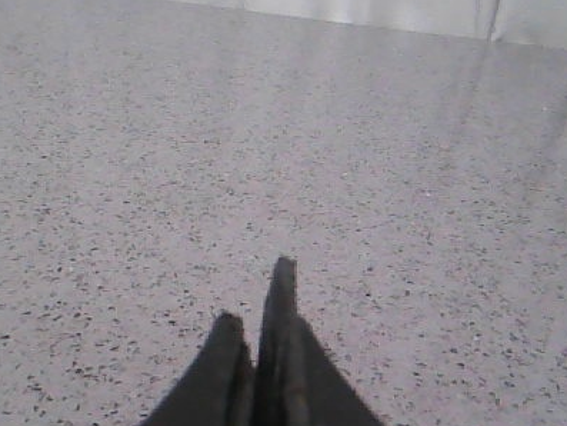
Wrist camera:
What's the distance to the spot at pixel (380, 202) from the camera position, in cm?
35.2 cm
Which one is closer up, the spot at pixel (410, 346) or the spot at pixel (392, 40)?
the spot at pixel (410, 346)
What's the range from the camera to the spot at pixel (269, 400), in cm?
10.6 cm
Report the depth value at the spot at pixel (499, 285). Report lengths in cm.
29.4 cm
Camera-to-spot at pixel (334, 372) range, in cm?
9.8 cm
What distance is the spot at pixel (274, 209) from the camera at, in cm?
33.1 cm
